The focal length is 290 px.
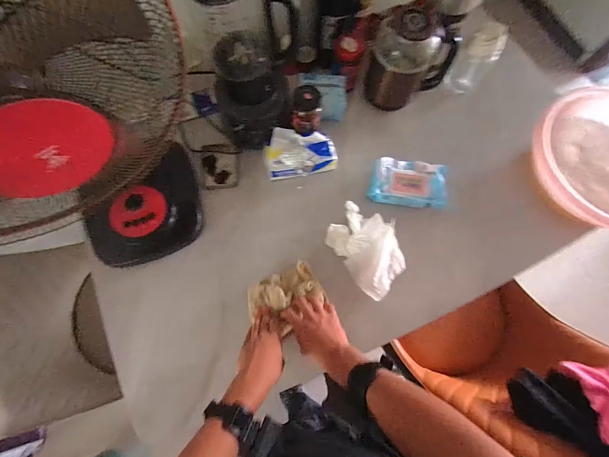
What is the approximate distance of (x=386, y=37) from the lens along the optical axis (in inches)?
25.03

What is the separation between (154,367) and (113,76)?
1.732 feet

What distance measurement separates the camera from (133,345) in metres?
0.591

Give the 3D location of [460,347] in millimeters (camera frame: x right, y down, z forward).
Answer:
(507, 387, 933)

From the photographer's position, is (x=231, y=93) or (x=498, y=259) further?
(x=498, y=259)

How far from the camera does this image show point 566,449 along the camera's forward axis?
488 mm

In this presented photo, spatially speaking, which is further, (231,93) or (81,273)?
(81,273)

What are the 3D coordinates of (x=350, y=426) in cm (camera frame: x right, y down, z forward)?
(6.2, 26.9, 39.1)

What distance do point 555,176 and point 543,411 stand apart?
0.475 metres

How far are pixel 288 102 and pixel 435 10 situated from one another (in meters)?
0.395

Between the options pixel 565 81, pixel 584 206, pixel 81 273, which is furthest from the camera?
pixel 565 81

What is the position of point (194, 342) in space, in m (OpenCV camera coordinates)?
(-0.229, 0.237, 0.598)

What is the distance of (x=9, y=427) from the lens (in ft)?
1.937

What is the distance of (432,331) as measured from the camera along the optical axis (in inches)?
38.79

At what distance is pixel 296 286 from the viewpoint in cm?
61.1

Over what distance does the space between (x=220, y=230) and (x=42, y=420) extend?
0.597 m

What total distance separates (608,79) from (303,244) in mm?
2384

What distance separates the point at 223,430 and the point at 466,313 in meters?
0.868

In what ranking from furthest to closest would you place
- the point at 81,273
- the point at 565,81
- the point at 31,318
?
1. the point at 565,81
2. the point at 81,273
3. the point at 31,318

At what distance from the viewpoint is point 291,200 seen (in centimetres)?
68.6

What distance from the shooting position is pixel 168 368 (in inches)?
22.74

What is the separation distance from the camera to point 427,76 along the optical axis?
28.11 inches

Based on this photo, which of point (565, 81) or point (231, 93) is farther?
point (565, 81)
